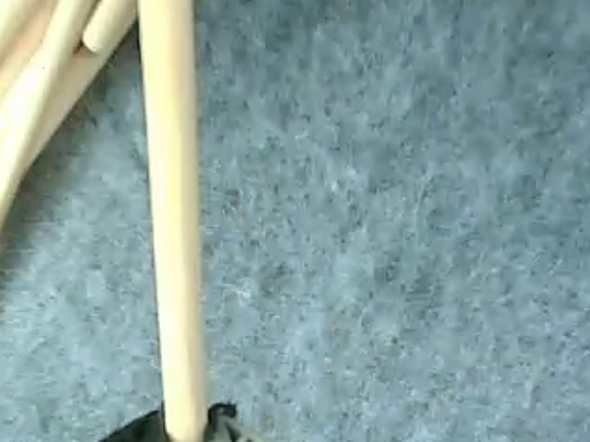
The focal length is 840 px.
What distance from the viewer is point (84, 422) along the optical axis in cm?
18.1

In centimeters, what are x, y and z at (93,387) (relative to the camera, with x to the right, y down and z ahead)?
(-4.4, 3.6, 17.9)

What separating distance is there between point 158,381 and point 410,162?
0.07 meters

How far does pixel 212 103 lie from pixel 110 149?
0.075 ft

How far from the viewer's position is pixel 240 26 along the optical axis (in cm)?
16.5

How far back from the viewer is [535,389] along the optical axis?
175 mm

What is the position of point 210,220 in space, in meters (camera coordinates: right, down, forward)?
(-0.017, 0.000, 0.172)

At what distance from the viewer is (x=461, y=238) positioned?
0.17 meters

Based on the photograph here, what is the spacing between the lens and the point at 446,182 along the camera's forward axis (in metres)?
0.17

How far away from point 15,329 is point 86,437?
2.9cm

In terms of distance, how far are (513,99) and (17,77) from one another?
9.5 centimetres

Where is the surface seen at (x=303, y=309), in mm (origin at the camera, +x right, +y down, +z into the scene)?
(2, 18, 174)

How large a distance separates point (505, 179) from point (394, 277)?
28 millimetres

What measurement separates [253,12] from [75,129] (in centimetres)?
4.2

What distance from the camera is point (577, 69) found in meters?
0.16

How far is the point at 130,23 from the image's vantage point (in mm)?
163

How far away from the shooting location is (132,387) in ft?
0.59

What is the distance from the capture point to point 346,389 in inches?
6.95
